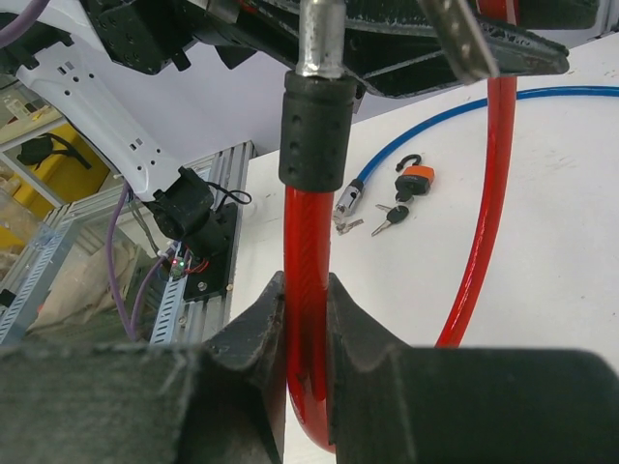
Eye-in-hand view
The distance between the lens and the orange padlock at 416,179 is 52.3 centimetres.
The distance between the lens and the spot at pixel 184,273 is 60.2 centimetres.
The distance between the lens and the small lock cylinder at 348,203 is 54.8 centimetres.
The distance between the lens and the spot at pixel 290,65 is 17.3 centimetres.
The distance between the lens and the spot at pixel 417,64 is 17.0 centimetres.
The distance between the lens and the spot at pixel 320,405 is 11.5 centimetres.
